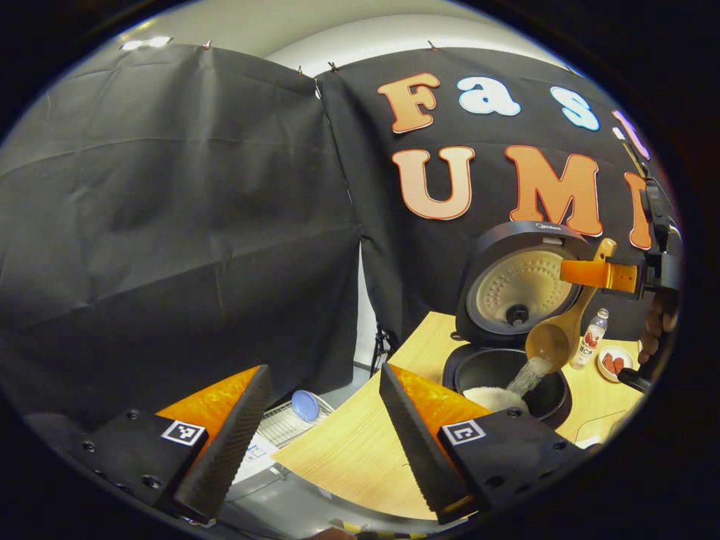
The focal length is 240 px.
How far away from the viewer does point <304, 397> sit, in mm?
Roughly 1118 millimetres from the viewpoint.
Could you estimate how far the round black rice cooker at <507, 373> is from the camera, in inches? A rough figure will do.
It's 14 inches away.
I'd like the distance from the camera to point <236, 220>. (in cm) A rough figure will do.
The depth is 56 centimetres.
